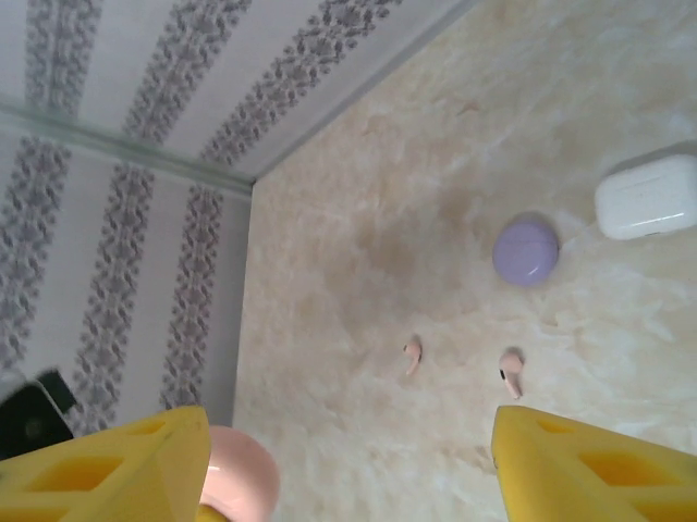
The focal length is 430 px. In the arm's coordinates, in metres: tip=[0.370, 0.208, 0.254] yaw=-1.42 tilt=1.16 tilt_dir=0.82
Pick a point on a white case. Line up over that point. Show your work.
White case: at (648, 196)
Going straight down, the gripper lands: right of the picture
Gap right in the picture ≈ 0.003 m
Gap up in the picture ≈ 0.128 m
Picture right, in the arm's axes = (cos(yaw), sin(yaw)) = (cos(-1.42), sin(-1.42)) = (0.150, -0.989)
Picture up, in the arm's axes = (-sin(yaw), cos(yaw)) = (0.989, 0.150)
Move = gap right × picture right + gap up × picture up = 0.003 × (0.150, -0.989) + 0.128 × (0.989, 0.150) = (0.127, 0.016) m
Goal = tip + move = (0.370, 0.208) + (0.127, 0.016) = (0.497, 0.224) m
Distance to move = √(0.127² + 0.016²) = 0.128 m
Lined up to begin with (within 0.02 m)? 0.128 ≥ 0.02, so no
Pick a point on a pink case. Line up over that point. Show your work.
Pink case: at (234, 479)
Going straight down, the gripper lands: right of the picture
Gap right in the picture ≈ -0.084 m
Gap up in the picture ≈ -0.018 m
Picture right, in the arm's axes = (cos(yaw), sin(yaw)) = (cos(-1.42), sin(-1.42)) = (0.150, -0.989)
Picture up, in the arm's axes = (-sin(yaw), cos(yaw)) = (0.989, 0.150)
Move = gap right × picture right + gap up × picture up = -0.084 × (0.150, -0.989) + (-0.018) × (0.989, 0.150) = (-0.030, 0.080) m
Goal = tip + move = (0.370, 0.208) + (-0.030, 0.080) = (0.340, 0.288) m
Distance to move = √((-0.030)² + 0.080²) = 0.085 m
Lined up to begin with (within 0.02 m)? 0.085 ≥ 0.02, so no
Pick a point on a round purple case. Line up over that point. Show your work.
Round purple case: at (525, 250)
Going straight down, the gripper lands: right of the picture
Gap right in the picture ≈ -0.080 m
Gap up in the picture ≈ 0.120 m
Picture right, in the arm's axes = (cos(yaw), sin(yaw)) = (cos(-1.42), sin(-1.42)) = (0.150, -0.989)
Picture up, in the arm's axes = (-sin(yaw), cos(yaw)) = (0.989, 0.150)
Move = gap right × picture right + gap up × picture up = -0.080 × (0.150, -0.989) + 0.120 × (0.989, 0.150) = (0.107, 0.097) m
Goal = tip + move = (0.370, 0.208) + (0.107, 0.097) = (0.477, 0.305) m
Distance to move = √(0.107² + 0.097²) = 0.144 m
Lined up to begin with (within 0.02 m)? 0.144 ≥ 0.02, so no
